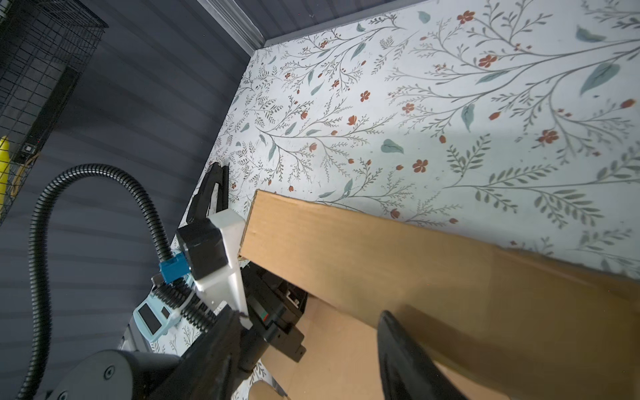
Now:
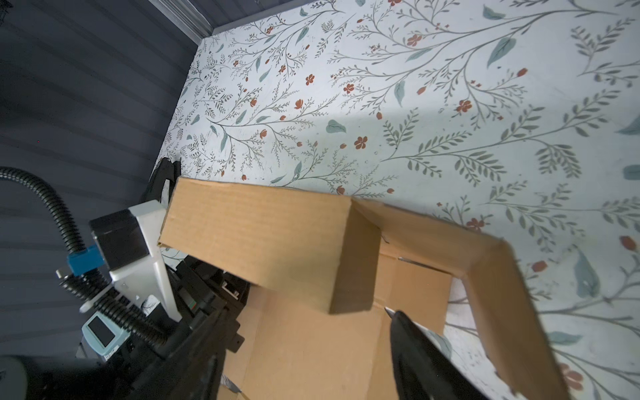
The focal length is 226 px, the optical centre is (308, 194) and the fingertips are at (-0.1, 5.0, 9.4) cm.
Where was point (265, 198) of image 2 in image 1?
[343, 220]
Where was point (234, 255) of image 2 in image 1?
[312, 275]
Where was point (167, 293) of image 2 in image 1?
[242, 303]
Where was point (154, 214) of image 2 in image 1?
[234, 226]
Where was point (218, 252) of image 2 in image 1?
[297, 270]
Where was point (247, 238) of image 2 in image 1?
[324, 259]
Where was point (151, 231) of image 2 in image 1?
[231, 243]
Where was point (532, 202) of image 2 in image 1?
[637, 256]
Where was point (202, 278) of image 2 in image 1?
[270, 287]
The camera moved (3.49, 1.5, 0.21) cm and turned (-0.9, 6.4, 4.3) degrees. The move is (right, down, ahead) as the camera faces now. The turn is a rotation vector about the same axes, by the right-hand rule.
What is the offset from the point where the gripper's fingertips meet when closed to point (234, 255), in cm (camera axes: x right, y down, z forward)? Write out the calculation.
In image 1: (312, 275)
Lens distortion: small
Corrected for the turn = (312, 275) rotated by (0.9, -6.4, -4.3) degrees = (293, 272)
Parallax in x = 293 - 234 = 59 px
Pixels from centre = 293 - 308 = -15 px
Depth = (focal length * move right - pixels from centre * move ahead) / parallax = (226 * 3.49 - (-15) * 0.21) / 59 = (788.74 - (-3.15)) / 59 = 791.89 / 59 = 13.4 cm
Right of the camera ≈ -4.4 cm
Down from the camera ≈ 3.4 cm
From the fingertips = (right, down, depth) - fingertips = (-4.4, 3.4, 13.4) - (-0.1, 5.0, 9.4) = (-4.3, -1.6, 4.0) cm
Would closing now pinch that exact spot? no
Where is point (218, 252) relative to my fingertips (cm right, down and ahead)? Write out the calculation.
In image 1: (297, 270)
Lens distortion: small
Corrected for the turn = (297, 270) rotated by (0.9, -6.4, -4.3) degrees = (277, 268)
Parallax in x = 277 - 218 = 59 px
Pixels from centre = 277 - 308 = -31 px
Depth = (focal length * move right - pixels from centre * move ahead) / parallax = (226 * 3.49 - (-31) * 0.21) / 59 = (788.74 - (-6.51)) / 59 = 795.25 / 59 = 13.5 cm
Right of the camera ≈ -5.3 cm
Down from the camera ≈ 3.2 cm
From the fingertips = (right, down, depth) - fingertips = (-5.3, 3.2, 13.5) - (-0.1, 5.0, 9.4) = (-5.2, -1.8, 4.1) cm
Would closing now pinch that exact spot? no
